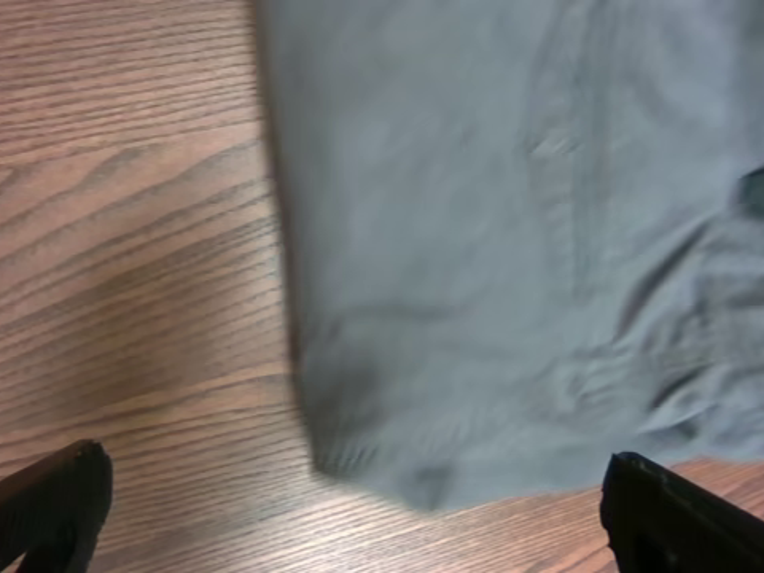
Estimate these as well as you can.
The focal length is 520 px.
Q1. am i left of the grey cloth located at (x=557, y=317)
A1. yes

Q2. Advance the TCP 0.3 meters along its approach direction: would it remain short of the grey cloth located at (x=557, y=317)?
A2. no

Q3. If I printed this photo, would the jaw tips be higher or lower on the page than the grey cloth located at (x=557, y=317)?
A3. lower

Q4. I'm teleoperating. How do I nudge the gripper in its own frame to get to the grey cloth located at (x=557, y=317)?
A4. right by 0.114 meters / down by 0.073 meters / forward by 0.188 meters

